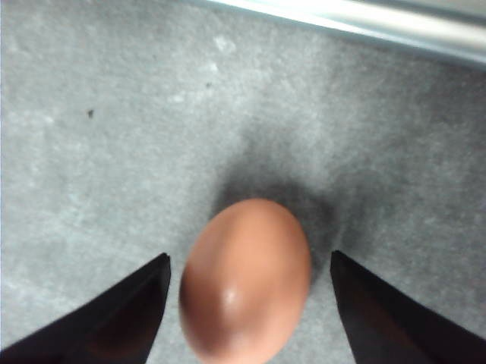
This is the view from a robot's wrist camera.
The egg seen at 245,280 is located 21 mm from the end effector's fingertips.
